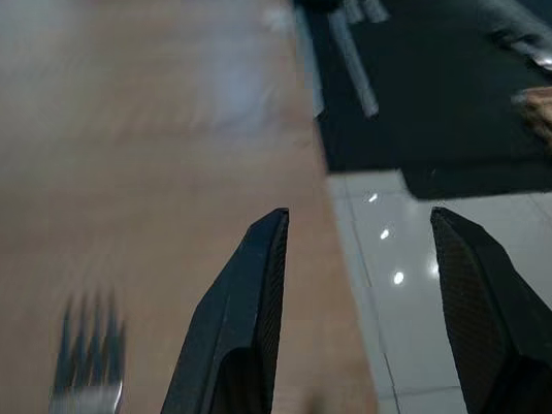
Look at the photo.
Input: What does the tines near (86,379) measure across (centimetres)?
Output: 2.4 cm
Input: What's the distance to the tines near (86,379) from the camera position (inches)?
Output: 5.9 in
